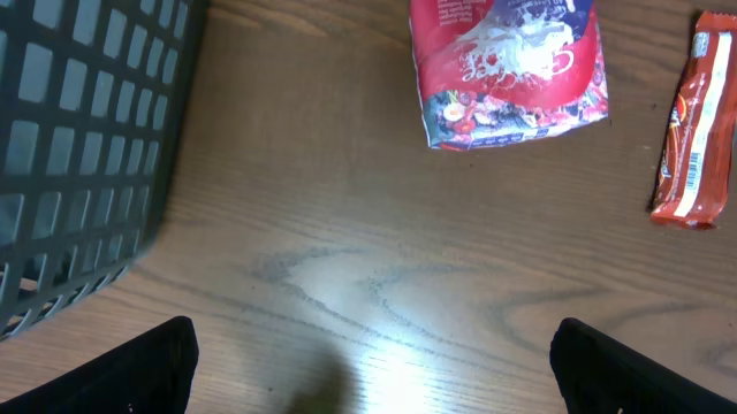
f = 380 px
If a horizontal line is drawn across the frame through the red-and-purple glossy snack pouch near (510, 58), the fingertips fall below it.
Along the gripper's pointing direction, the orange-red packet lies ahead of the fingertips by 8.4in.
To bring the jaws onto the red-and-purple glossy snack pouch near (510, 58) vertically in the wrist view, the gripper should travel 2.0in up.
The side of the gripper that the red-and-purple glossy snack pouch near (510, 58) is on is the right.
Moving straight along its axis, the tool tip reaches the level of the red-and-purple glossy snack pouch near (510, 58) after 8.3in.
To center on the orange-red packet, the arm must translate right.
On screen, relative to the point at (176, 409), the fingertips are higher.
